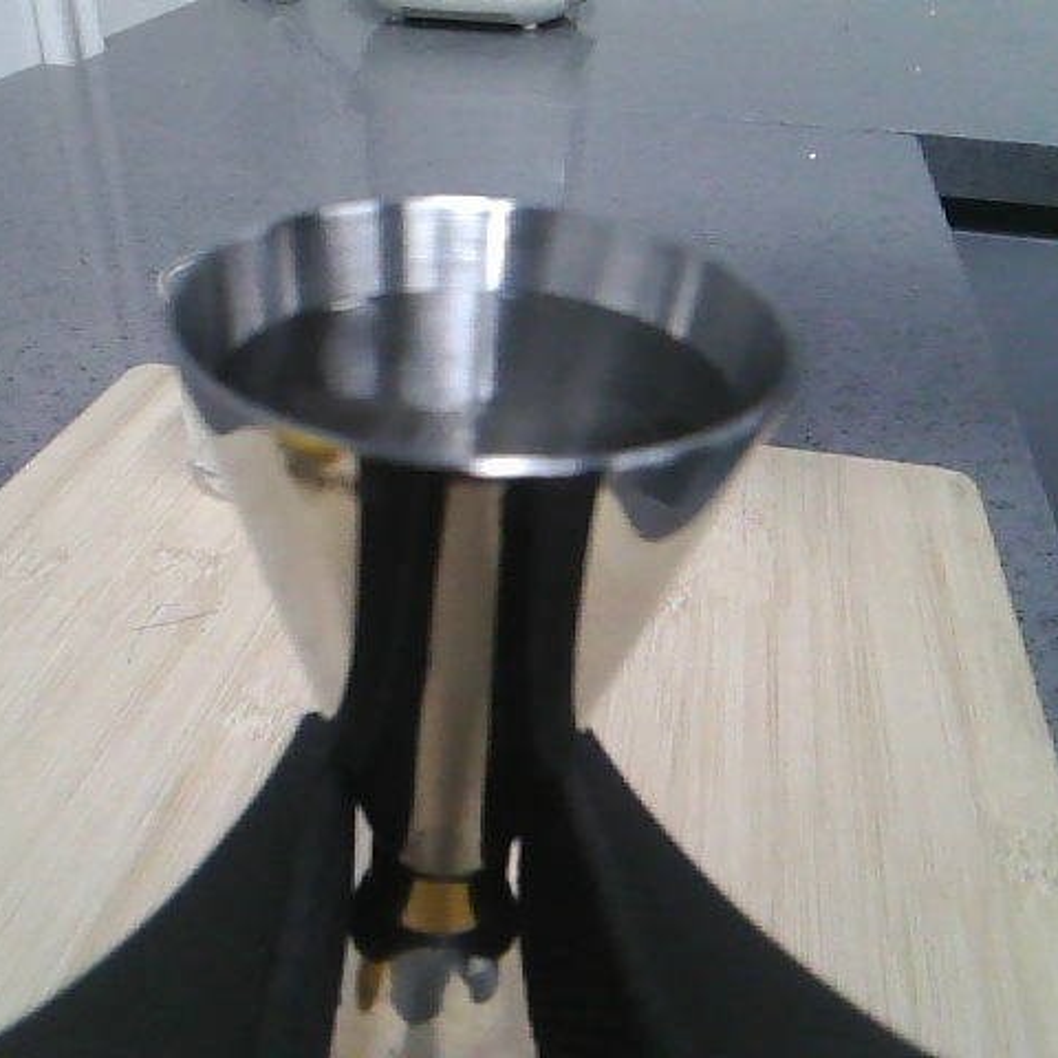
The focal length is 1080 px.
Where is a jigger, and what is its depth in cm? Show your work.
Pixel: (481, 408)
Edges: (451, 972), (454, 196)
Size in pixels = √((454 - 451)² + (972 - 196)²) = 776 px
Physical size ≈ 7.6 cm
Depth = focal length · physical size / size in pixels = 1080 · 7.6 / 776 = 10.6 cm
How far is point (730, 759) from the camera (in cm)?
23.7
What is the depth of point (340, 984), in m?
0.068
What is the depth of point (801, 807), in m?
0.227
